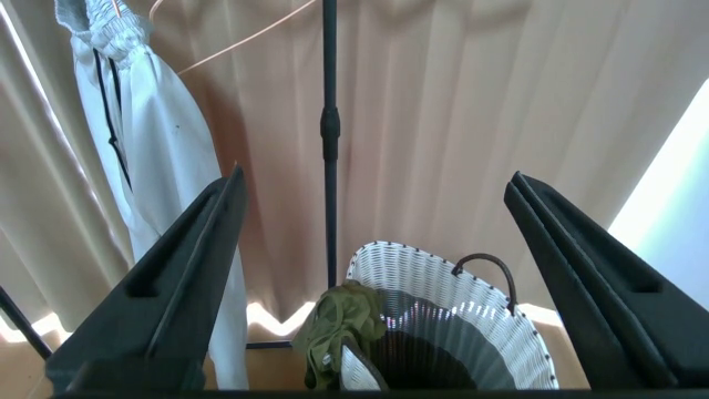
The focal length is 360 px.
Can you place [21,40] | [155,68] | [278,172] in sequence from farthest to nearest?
[278,172]
[21,40]
[155,68]

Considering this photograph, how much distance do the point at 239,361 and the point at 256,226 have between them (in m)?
0.376

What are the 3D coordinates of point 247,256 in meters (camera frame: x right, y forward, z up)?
(-0.316, 1.084, -0.171)

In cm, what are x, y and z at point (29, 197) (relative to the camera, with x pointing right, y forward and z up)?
(-76.7, 84.2, 0.5)

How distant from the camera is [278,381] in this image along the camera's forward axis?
3.421 ft

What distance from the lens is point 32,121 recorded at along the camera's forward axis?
717 mm

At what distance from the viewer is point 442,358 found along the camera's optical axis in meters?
1.009

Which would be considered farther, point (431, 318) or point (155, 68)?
point (431, 318)

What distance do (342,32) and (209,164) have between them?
15.69 inches

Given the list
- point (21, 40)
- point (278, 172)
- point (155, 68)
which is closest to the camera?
point (155, 68)

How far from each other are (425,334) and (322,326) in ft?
1.404

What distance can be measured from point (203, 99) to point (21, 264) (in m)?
0.748

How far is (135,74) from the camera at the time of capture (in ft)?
1.319

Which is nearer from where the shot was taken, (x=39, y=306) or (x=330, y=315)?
(x=330, y=315)

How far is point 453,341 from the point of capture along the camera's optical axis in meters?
0.969

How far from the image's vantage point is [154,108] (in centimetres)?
41.3

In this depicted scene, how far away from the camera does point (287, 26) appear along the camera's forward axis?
71.6 centimetres

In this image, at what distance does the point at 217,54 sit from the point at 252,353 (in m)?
0.852

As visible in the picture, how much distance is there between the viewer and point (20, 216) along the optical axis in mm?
883

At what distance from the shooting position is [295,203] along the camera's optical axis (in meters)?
0.978

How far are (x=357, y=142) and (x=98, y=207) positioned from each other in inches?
26.25

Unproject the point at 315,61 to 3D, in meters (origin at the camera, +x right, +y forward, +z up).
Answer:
(-0.079, 0.764, 0.294)
